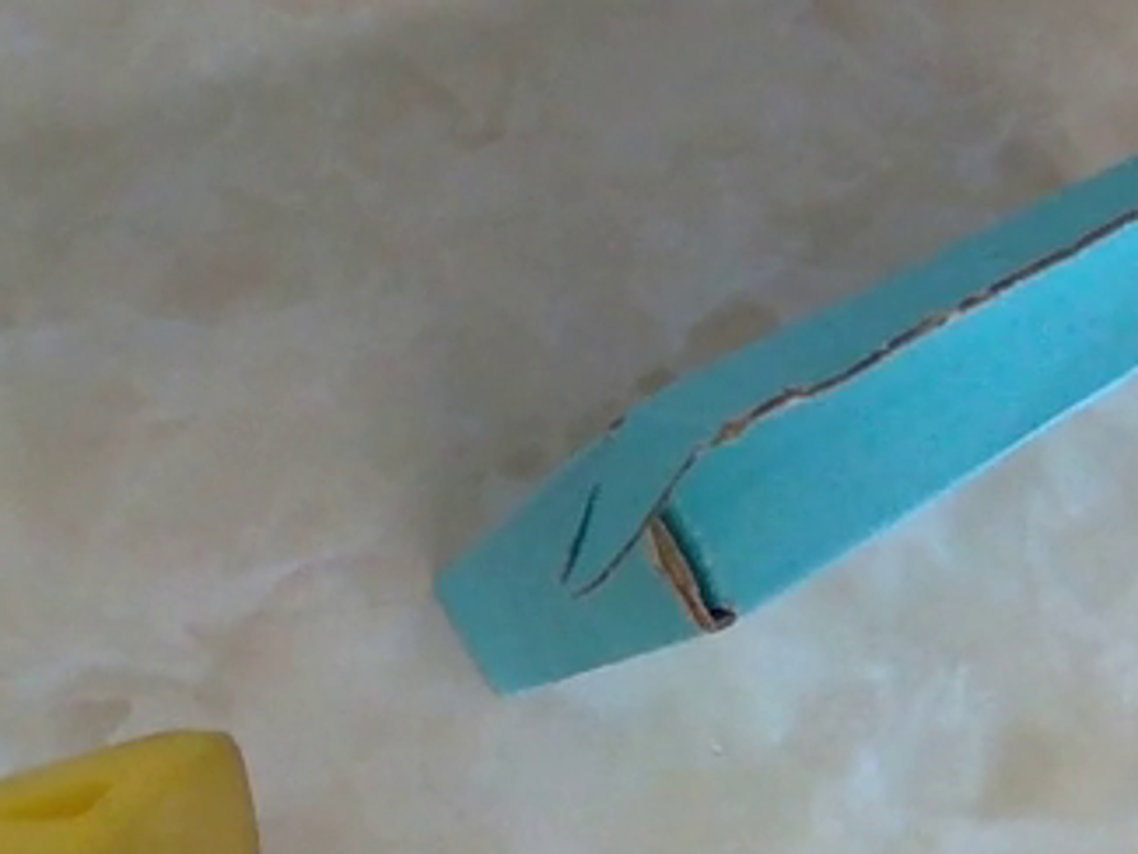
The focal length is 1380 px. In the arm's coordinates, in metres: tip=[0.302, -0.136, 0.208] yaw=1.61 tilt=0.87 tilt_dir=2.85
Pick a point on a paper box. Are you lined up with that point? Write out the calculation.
Paper box: at (810, 435)
Going straight down, the gripper lands at: (335, 810)
Error right in the image ≈ 0.038 m
Error up in the image ≈ 0.045 m
Image right, in the arm's axes = (cos(yaw), sin(yaw)) = (cos(1.61), sin(1.61)) = (-0.039, 0.999)
Image up, in the arm's axes = (-sin(yaw), cos(yaw)) = (-0.999, -0.039)
Move = error right × image right + error up × image up = 0.038 × (-0.039, 0.999) + 0.045 × (-0.999, -0.039) = (-0.046, 0.036) m
New position = tip + move = (0.302, -0.136) + (-0.046, 0.036) = (0.256, -0.100) m
Length of the move = √((-0.046)² + 0.036²) = 0.058 m
Lined up (within 0.02 m)? 0.058 ≥ 0.02, so no
